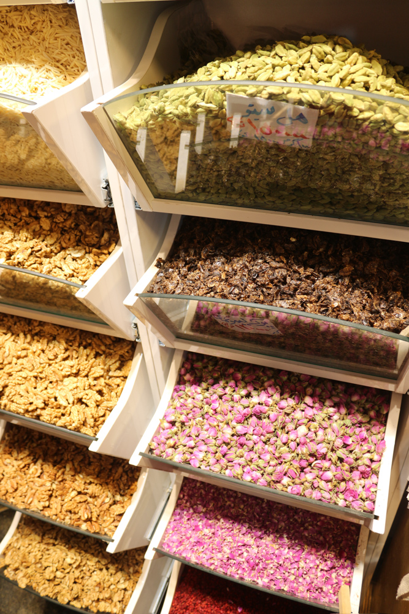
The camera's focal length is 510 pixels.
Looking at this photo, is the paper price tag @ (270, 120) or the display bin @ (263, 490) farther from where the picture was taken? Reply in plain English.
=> Between the display bin @ (263, 490) and the paper price tag @ (270, 120), the one that lies farther from the camera is the display bin.
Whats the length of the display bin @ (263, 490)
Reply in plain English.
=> The actual length of the display bin @ (263, 490) is close to 38.2 centimeters.
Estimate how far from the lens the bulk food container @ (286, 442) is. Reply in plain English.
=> Along the camera's viewing axis, the bulk food container @ (286, 442) is 78.1 centimeters out.
